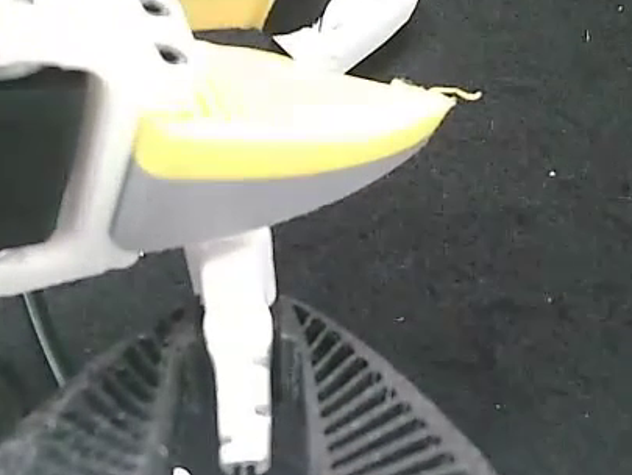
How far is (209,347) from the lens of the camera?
0.113 m

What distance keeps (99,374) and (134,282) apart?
0.120 m

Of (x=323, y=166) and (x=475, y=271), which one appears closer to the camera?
(x=323, y=166)

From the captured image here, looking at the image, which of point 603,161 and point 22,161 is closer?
point 22,161

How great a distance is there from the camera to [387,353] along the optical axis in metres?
0.222

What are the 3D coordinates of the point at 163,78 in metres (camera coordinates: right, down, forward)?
(-0.017, -0.018, 0.079)

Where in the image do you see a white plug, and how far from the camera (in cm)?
[234,285], 11.5 cm

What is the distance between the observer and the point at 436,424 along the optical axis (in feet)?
0.313

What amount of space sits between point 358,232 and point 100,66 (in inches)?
6.48

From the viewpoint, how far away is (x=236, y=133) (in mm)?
85

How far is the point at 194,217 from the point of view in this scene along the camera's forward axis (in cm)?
9.2

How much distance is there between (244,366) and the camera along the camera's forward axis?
0.112 m

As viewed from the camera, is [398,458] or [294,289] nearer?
[398,458]

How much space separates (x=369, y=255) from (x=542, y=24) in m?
0.114

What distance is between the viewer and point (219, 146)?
0.084 meters

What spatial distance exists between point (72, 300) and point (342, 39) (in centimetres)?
11.7

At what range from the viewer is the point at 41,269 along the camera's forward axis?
0.091 metres

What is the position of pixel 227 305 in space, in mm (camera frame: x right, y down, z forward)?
(-14, 11, 114)
